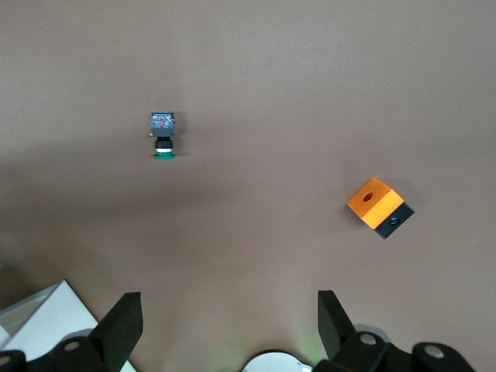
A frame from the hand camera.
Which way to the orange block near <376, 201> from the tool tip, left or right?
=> right
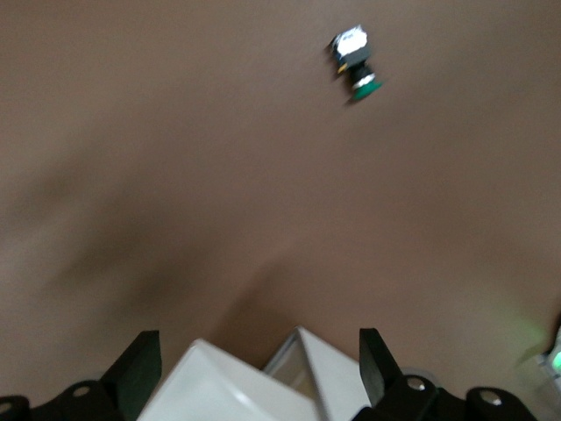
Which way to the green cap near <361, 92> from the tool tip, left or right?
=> right
